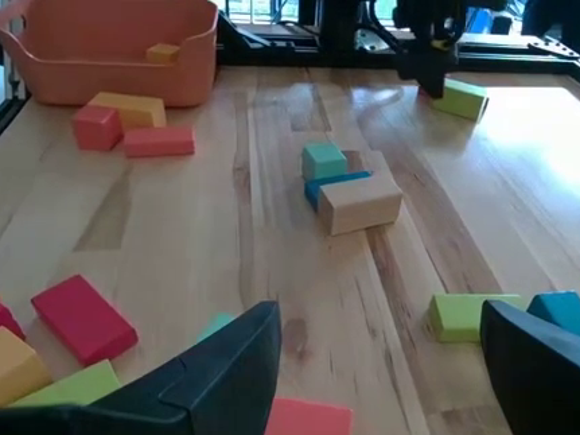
To pick up the teal cube at [326, 162], how wide is it across in cm?
Answer: 3.7
To pick up the tan block at [358, 202], how wide is it across in cm?
Answer: 3.9
Who is nearer to the camera, the red block at [89, 325] or the tan block at [358, 202]?
Answer: red block
The teal cube at [326, 162] is how far from the camera in cm?
Answer: 36.8
How long is the tan block at [358, 202] in cm?
Answer: 6.6
